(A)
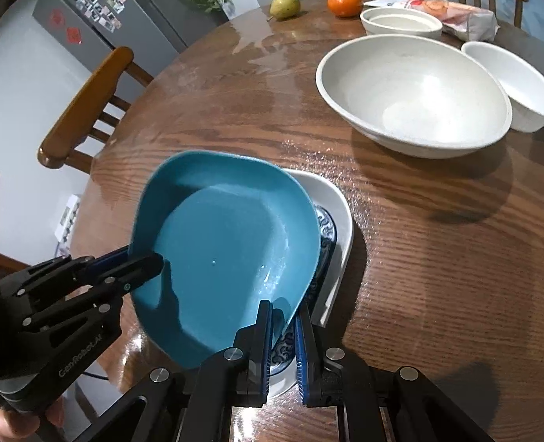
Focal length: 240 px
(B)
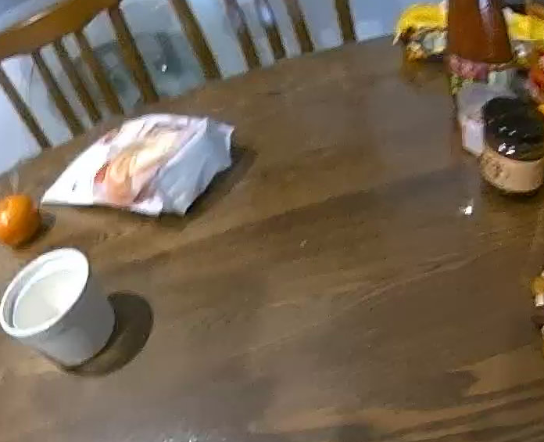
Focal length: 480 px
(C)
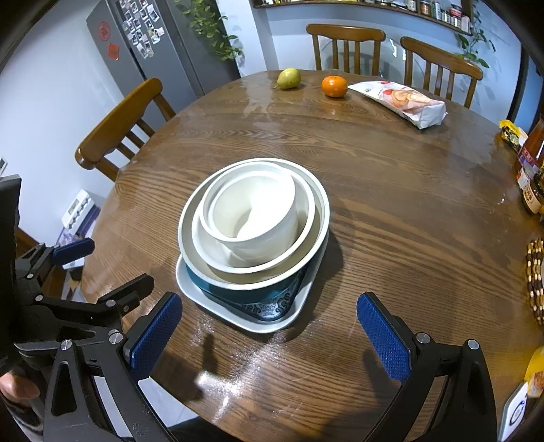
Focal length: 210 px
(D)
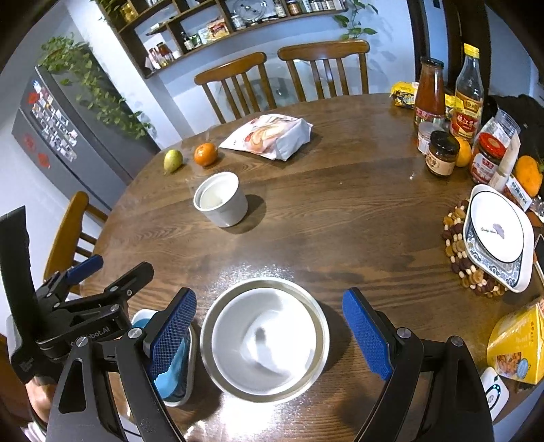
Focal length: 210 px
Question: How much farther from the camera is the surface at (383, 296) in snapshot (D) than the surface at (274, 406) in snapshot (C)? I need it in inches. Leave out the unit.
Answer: 2.9

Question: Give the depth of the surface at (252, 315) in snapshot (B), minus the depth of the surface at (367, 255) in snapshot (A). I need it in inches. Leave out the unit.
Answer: 8.4

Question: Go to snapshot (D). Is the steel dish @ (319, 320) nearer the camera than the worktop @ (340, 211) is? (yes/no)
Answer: Yes

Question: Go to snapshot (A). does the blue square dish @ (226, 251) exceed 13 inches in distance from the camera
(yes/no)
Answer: No

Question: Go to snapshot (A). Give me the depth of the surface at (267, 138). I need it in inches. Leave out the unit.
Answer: 8.8

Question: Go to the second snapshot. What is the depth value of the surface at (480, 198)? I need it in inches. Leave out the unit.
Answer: 15.8

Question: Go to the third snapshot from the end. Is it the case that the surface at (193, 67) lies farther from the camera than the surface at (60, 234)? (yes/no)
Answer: Yes

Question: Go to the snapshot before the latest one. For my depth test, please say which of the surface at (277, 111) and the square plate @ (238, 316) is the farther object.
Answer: surface at (277, 111)

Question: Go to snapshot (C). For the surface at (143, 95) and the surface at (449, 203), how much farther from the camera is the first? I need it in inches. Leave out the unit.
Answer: 11.1

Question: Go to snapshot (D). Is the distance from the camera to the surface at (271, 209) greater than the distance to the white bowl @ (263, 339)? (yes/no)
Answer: Yes

